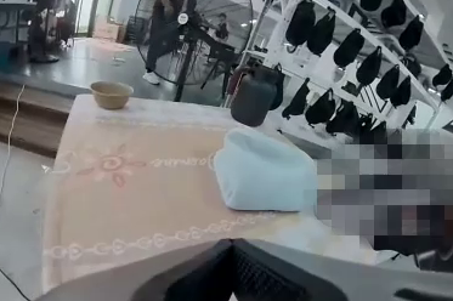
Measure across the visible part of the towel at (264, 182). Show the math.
Actual size: about 14.5 cm
Opposite edges: (263, 210), (267, 134)
Size in the image = sqrt((267 - 263)^2 + (210 - 134)^2) = 76 px
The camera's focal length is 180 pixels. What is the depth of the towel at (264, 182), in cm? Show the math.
Depth = focal length * actual size / size in the image = 180 * 14.5 / 76 = 34.3 cm
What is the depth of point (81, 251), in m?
0.16
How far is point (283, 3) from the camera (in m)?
0.94
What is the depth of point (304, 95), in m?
1.02
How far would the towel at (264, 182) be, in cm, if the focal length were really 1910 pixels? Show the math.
Depth = focal length * actual size / size in the image = 1910 * 14.5 / 76 = 364.4 cm
